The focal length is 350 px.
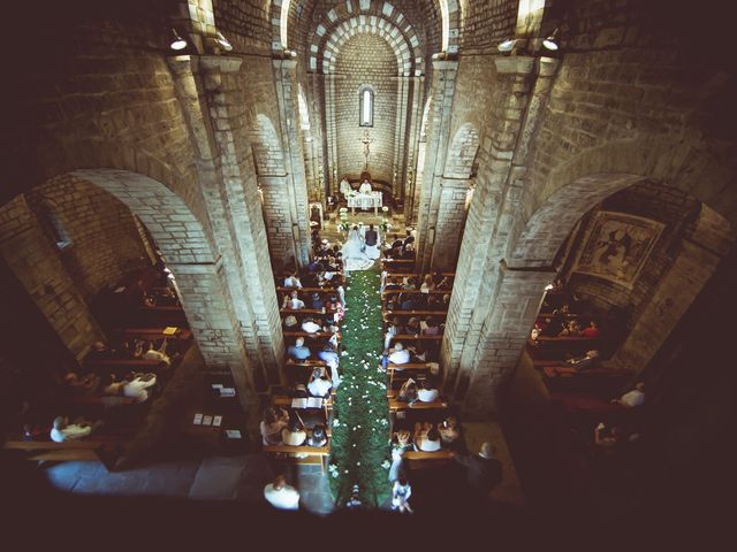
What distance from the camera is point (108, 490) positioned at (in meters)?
5.33

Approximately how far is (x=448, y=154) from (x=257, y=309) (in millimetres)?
6105

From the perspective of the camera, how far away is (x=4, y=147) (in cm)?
221

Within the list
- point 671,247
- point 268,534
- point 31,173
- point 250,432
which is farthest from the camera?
point 671,247

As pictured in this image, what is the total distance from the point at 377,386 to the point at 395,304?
7.81 feet

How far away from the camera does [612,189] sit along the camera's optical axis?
372cm

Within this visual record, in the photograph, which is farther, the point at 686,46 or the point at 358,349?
the point at 358,349

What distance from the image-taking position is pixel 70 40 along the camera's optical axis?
2684 millimetres

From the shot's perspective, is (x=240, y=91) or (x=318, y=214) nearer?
(x=240, y=91)

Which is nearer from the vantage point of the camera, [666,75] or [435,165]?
[666,75]

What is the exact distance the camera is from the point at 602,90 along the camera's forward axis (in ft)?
10.5

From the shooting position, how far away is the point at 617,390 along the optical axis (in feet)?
22.9

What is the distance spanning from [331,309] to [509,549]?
18.2 ft

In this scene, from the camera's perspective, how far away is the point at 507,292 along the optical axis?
512 cm

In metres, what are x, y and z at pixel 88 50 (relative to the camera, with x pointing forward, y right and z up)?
(2.85, -2.30, 1.86)

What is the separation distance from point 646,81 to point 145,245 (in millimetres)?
11667

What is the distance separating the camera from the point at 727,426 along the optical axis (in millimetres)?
3365

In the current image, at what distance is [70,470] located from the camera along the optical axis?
557 cm

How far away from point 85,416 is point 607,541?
830 centimetres

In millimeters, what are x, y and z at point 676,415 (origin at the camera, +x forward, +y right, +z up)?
(5344, 4737, -2152)

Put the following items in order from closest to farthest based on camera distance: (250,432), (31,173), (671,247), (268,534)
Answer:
1. (31,173)
2. (268,534)
3. (250,432)
4. (671,247)

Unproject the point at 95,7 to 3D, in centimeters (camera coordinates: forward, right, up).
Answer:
(288, -227, 223)

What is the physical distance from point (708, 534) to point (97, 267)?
11899mm
